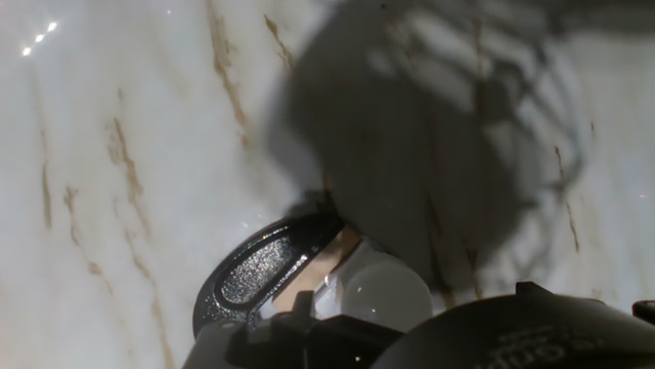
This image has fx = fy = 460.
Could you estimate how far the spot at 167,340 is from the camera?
13.2 inches
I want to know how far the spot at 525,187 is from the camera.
13.8 inches
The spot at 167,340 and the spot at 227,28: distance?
9.2 inches
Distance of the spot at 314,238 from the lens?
12.9 inches
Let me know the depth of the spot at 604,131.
14.0 inches
